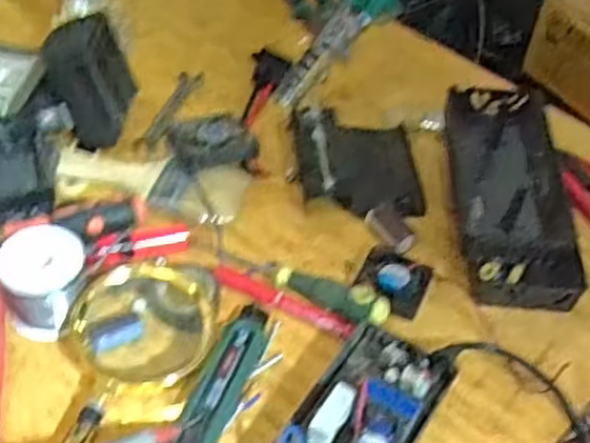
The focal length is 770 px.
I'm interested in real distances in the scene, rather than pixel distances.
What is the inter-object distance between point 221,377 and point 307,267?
0.117 m

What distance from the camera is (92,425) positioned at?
1.481 ft

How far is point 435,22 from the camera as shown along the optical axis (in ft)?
4.831

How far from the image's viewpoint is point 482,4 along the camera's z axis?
1.449m

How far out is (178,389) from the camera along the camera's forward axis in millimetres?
484

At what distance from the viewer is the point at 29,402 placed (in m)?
0.479

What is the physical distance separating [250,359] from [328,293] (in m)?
0.074

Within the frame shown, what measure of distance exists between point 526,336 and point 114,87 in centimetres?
37.6

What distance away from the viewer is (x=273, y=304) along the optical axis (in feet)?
1.758

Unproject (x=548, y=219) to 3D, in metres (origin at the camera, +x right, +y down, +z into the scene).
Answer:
(0.191, 0.000, 0.585)

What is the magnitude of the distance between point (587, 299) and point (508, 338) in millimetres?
80

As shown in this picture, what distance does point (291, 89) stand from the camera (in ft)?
2.019

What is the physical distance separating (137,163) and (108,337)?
179 millimetres

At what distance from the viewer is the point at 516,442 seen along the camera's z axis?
47.4 centimetres

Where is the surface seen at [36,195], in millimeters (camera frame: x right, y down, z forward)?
(-186, -17, 569)

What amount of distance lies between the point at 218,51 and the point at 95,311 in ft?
1.025

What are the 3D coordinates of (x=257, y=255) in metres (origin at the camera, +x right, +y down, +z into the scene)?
(-0.028, 0.027, 0.576)

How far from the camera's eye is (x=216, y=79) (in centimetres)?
71.7
